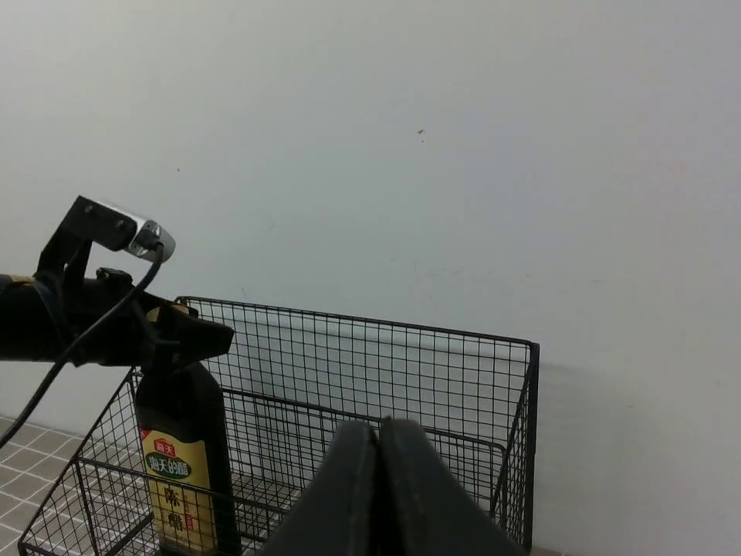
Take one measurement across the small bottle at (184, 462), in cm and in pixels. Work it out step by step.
Physical span: about 7.2 cm
Endpoints: (145, 467), (228, 457)
Apparent span = sqrt((228 - 145)^2 + (467 - 457)^2) = 84 px
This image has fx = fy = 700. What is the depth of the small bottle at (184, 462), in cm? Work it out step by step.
Depth = focal length * physical span / apparent span = 700 * 7.2 / 84 = 60.0 cm
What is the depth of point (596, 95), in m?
0.52
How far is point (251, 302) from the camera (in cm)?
75.1
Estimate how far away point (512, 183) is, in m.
0.57
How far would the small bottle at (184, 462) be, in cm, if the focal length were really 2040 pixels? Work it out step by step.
Depth = focal length * physical span / apparent span = 2040 * 7.2 / 84 = 174.9 cm
